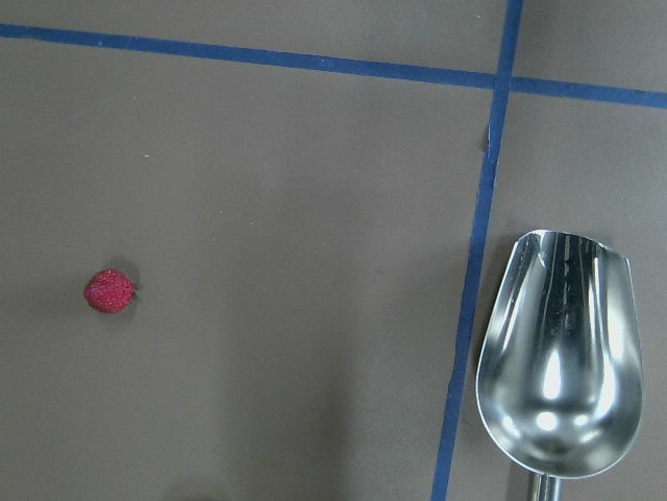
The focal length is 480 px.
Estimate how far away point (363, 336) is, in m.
0.336
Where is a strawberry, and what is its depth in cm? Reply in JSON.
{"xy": [109, 289], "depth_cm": 33.2}
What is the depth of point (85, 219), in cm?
35.5
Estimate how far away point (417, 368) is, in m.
0.333
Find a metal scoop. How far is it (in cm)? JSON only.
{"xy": [559, 388], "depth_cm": 30.2}
